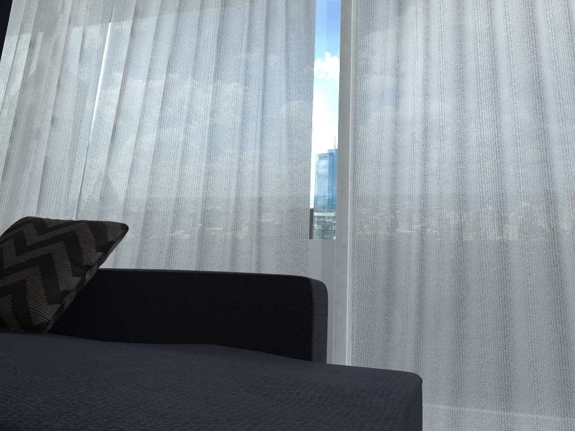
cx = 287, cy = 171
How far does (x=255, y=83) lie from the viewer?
88.0 inches

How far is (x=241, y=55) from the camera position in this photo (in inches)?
91.6

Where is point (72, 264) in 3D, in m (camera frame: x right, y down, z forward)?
(-0.57, 0.25, 1.32)

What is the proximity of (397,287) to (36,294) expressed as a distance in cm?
113

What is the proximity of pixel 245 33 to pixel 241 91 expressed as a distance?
300mm

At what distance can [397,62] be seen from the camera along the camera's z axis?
75.6 inches

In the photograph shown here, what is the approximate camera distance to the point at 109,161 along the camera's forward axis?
2.26 meters

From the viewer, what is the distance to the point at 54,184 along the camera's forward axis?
2.38 meters

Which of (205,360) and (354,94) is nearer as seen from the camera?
(205,360)

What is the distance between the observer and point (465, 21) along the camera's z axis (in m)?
1.92

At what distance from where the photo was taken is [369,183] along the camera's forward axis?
1.90m

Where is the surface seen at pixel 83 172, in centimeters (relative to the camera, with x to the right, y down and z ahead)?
(-96, 0, 234)

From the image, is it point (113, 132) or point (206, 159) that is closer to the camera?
point (206, 159)

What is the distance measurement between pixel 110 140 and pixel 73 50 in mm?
570

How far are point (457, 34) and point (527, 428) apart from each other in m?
1.38

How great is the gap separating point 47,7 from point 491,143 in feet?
7.84

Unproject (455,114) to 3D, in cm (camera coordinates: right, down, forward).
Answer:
(62, -21, 183)

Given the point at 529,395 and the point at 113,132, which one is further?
the point at 113,132

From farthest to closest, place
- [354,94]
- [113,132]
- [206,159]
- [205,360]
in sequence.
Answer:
[113,132] → [206,159] → [354,94] → [205,360]

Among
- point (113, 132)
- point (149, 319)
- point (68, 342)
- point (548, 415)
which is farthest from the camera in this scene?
point (113, 132)

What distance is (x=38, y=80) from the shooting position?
2620 millimetres

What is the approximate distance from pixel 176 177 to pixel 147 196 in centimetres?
15

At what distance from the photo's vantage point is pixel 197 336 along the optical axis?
1.28m
